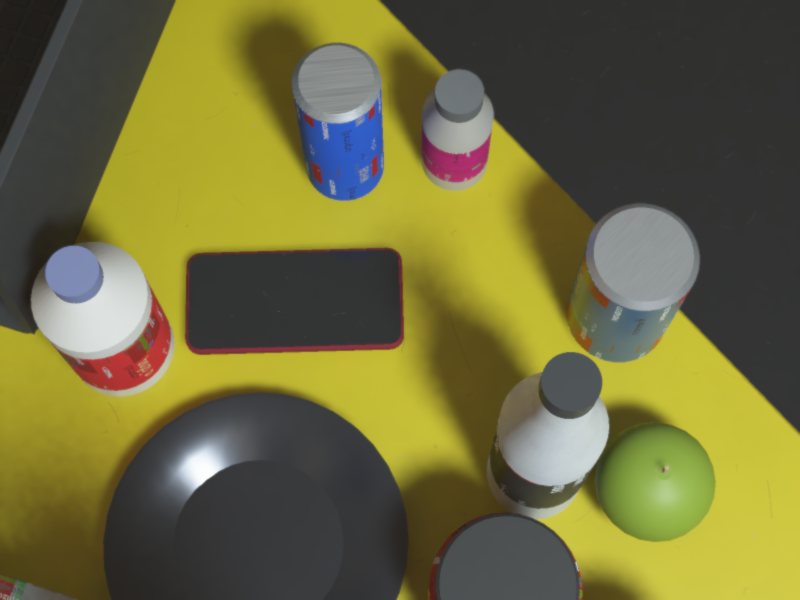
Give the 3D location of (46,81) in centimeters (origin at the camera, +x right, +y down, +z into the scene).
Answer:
(-19.2, -11.9, 81.0)

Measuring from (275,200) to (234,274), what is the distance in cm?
6.1

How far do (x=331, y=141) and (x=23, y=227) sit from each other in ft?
0.62

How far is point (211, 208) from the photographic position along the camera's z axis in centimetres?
100.4

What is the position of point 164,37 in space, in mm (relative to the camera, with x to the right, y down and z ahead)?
(-165, -184, 1043)

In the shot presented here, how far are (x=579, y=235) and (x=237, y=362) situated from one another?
24.2 cm

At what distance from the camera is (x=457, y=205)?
1.00 meters

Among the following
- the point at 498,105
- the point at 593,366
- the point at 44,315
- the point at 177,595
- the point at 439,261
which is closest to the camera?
the point at 593,366

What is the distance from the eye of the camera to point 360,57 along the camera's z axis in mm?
889

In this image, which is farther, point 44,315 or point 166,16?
point 166,16

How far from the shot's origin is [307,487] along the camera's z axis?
942 mm

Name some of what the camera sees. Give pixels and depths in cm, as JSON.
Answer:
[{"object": "can", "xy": [631, 282], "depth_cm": 85.8}]

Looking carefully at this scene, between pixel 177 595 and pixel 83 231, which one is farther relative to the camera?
pixel 83 231

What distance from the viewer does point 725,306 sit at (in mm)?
1846

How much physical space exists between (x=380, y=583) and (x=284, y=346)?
16.5 cm

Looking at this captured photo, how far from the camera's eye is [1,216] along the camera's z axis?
810mm

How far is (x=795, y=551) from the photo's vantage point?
932 millimetres

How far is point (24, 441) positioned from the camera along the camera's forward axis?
3.138 feet
